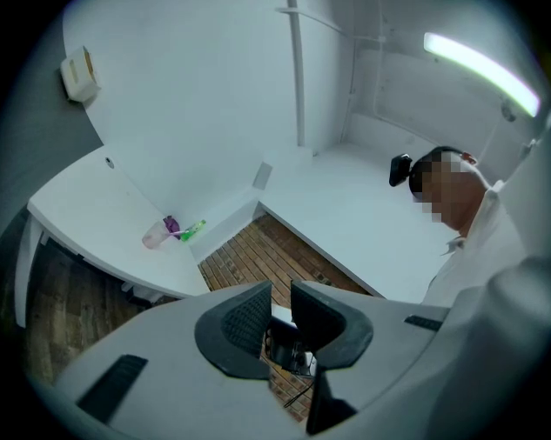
Question: Who's farther from the camera here, pixel [211, 194] or the cup near [157, 234]?
[A] the cup near [157, 234] [B] pixel [211, 194]
Answer: [B] pixel [211, 194]

Question: Of pixel [311, 289] and pixel [308, 236], which one is farther from the camera?
[A] pixel [308, 236] [B] pixel [311, 289]
Answer: [A] pixel [308, 236]

Question: quick q: pixel [212, 273] under 130 centimetres from the cam?
[A] Yes [B] No
Answer: [A] Yes

Question: How far is pixel [270, 172] from me, looking through this camera?
[A] 35.2 centimetres [B] 50.2 centimetres [C] 71.6 centimetres [D] 102.1 centimetres
Answer: [D] 102.1 centimetres

Question: How far from the camera would you say pixel [366, 154] is?
[A] 232.3 centimetres [B] 382.6 centimetres [C] 630.2 centimetres [D] 141.1 centimetres
Answer: [D] 141.1 centimetres

